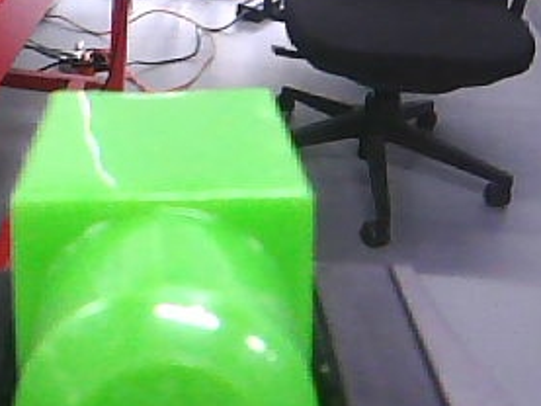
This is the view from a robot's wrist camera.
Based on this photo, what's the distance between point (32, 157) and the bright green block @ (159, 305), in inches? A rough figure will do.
1 inch
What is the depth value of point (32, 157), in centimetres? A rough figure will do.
10 centimetres
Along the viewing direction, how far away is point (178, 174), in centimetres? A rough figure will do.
10 centimetres
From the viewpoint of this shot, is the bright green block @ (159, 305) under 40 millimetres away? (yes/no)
No
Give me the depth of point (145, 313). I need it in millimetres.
83 millimetres
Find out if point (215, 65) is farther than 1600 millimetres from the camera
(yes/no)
Yes
